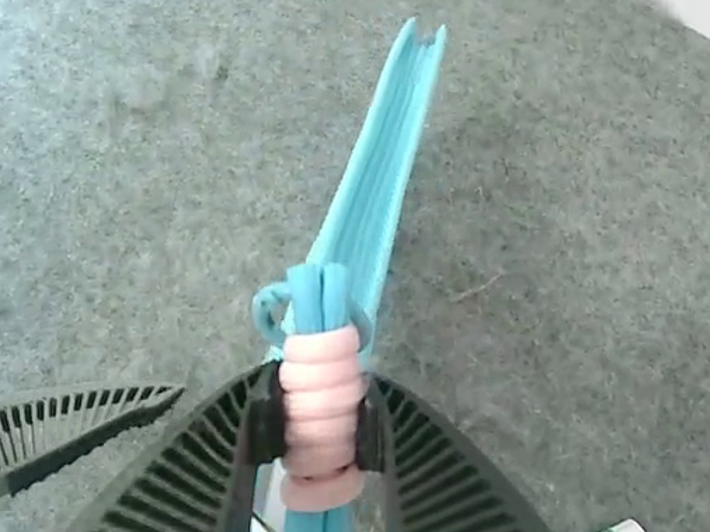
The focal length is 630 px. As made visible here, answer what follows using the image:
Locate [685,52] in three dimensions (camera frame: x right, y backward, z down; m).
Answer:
(0.248, -0.479, -0.160)

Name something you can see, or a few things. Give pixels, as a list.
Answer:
- pouch [385,162]

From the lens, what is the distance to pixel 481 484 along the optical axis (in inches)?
3.85

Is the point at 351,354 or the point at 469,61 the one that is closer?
the point at 351,354

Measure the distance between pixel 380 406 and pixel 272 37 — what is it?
411 millimetres

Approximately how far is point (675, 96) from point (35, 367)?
0.469 metres

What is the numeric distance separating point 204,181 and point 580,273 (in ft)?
0.828

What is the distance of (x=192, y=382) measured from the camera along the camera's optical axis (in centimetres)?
37.5

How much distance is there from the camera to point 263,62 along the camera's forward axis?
0.466m

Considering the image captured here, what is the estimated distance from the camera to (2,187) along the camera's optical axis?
0.425m

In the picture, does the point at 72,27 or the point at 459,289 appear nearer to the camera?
the point at 459,289

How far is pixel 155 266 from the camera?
0.402 metres

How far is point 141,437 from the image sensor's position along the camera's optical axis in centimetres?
35.5

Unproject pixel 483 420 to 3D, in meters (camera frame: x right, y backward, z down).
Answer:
(0.075, -0.365, 0.090)

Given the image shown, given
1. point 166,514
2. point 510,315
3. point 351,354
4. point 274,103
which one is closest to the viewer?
point 166,514

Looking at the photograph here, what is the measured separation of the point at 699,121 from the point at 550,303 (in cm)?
18.8

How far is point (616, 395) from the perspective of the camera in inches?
14.57

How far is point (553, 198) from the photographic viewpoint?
425mm
